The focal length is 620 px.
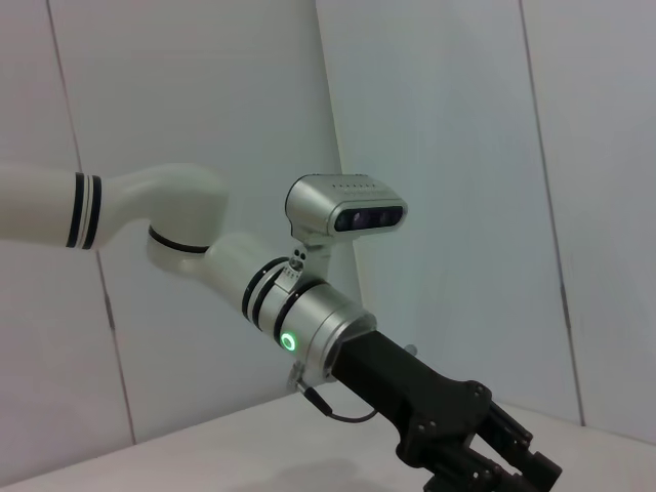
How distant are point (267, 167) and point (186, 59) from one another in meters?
0.19

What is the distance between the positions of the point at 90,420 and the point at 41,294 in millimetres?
175

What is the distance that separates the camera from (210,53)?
0.91 metres

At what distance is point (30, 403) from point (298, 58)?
613 millimetres

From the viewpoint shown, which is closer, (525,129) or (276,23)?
(525,129)

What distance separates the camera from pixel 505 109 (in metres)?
0.69

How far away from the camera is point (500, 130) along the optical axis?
0.69 m

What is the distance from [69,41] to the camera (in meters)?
0.83

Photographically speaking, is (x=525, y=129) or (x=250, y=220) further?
(x=250, y=220)

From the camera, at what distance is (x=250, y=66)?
3.074 ft

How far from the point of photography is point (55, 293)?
815 millimetres

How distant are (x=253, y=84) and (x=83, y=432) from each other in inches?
21.30

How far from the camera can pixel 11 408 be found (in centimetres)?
76.5

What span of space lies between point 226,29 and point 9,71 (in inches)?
11.70

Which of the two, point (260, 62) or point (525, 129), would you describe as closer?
point (525, 129)

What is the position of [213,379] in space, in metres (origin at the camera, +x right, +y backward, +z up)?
(-0.178, -0.916, -0.195)

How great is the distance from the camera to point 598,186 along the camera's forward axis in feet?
2.04

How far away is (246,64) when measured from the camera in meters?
0.93

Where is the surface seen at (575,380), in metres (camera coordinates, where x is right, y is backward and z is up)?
(0.256, -0.666, -0.142)

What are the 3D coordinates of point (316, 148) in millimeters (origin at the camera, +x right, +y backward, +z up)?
(-30, -991, 159)

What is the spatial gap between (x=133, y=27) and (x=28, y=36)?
134 mm
